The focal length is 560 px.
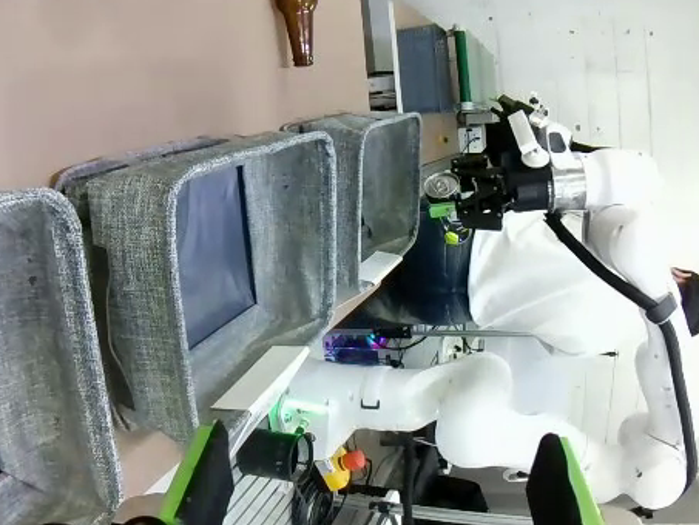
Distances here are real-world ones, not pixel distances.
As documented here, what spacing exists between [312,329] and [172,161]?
0.928 feet

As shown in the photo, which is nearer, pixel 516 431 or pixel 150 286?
pixel 150 286

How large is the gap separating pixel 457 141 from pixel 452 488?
1991 millimetres

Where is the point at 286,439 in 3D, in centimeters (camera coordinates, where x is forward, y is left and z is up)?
(85.6, 10.1, -28.0)

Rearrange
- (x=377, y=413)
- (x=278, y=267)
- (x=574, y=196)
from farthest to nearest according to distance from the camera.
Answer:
1. (x=377, y=413)
2. (x=574, y=196)
3. (x=278, y=267)

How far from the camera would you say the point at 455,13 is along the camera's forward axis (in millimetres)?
3305

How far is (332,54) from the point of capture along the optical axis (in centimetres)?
84.8

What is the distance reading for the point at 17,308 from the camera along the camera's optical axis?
30.7 centimetres

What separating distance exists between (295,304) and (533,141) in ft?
1.300

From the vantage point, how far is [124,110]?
442 millimetres

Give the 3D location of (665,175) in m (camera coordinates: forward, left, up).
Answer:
(3.053, -1.944, 0.569)

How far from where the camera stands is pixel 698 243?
3.058m

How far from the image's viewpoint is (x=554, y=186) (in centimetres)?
74.7

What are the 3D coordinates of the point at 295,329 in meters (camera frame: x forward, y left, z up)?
(0.622, 0.061, -0.075)

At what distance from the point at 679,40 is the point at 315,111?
3.079 m

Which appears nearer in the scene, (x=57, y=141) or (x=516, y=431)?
(x=57, y=141)

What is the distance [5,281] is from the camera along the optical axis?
0.983 ft

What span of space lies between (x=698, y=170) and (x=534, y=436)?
116.98 inches

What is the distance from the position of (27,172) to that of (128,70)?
142 millimetres

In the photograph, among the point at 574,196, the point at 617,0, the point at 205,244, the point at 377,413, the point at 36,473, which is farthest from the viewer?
the point at 617,0

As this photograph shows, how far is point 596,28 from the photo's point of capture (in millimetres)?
2990

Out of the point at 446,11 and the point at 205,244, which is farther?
the point at 446,11

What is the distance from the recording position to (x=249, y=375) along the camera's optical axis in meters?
0.529
